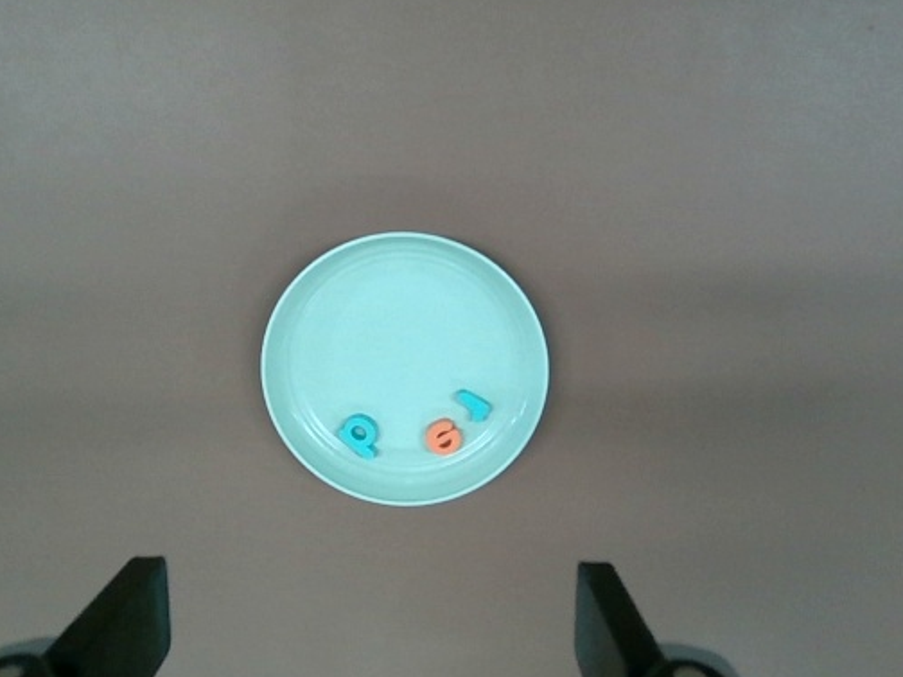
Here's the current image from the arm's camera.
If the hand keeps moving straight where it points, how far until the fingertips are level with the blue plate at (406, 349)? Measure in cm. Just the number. 33.4
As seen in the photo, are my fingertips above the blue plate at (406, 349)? no
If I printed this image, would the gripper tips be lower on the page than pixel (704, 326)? yes
